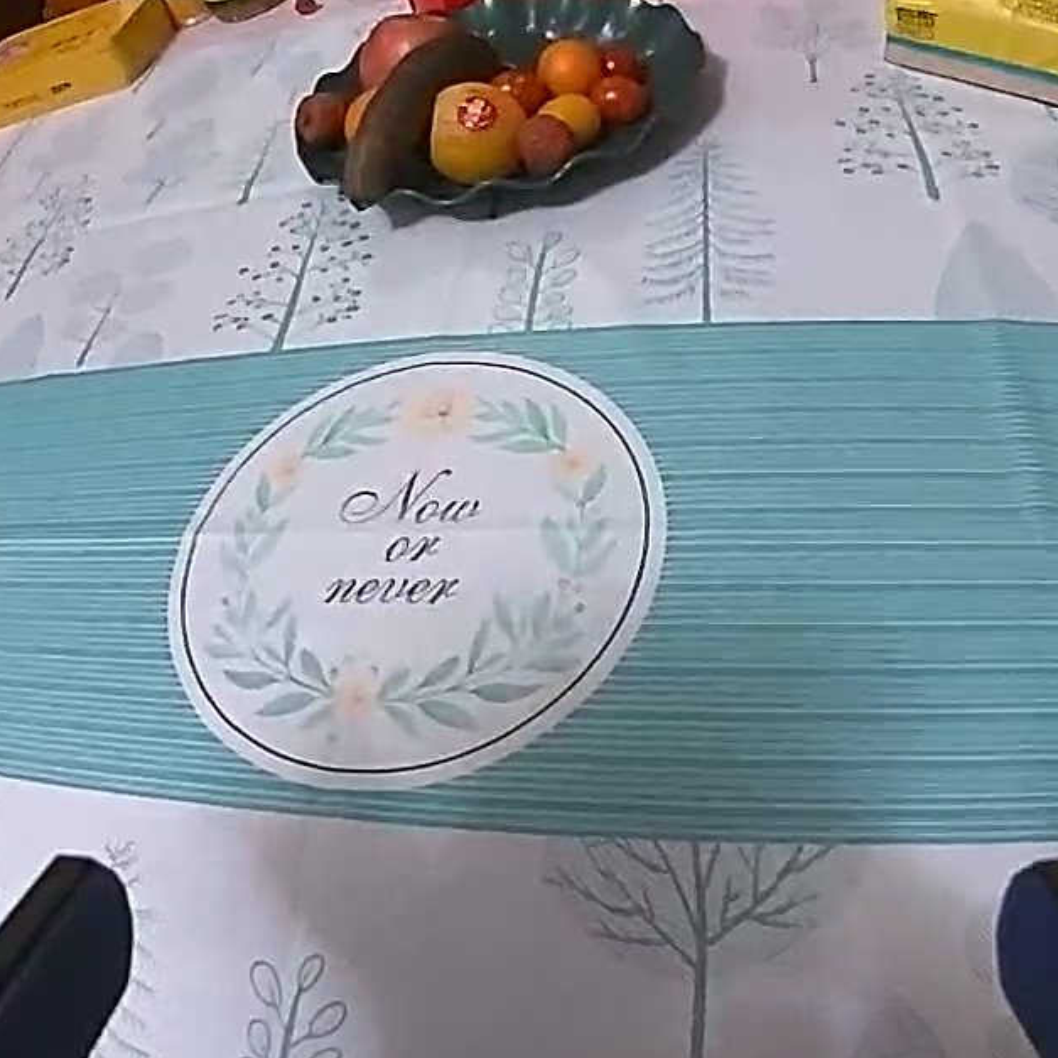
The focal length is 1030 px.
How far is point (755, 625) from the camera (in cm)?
35.5
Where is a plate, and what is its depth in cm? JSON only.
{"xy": [518, 22], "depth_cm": 61.6}
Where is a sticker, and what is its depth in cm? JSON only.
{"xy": [424, 564], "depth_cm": 39.6}
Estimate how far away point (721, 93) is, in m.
0.548
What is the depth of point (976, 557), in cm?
35.3
